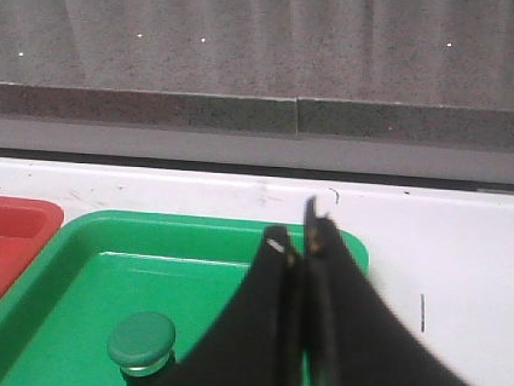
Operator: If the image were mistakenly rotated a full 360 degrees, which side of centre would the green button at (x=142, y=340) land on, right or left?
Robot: Left.
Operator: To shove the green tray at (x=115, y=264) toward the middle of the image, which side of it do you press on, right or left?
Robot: Left.
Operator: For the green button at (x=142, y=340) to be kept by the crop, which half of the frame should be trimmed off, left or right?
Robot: Right.
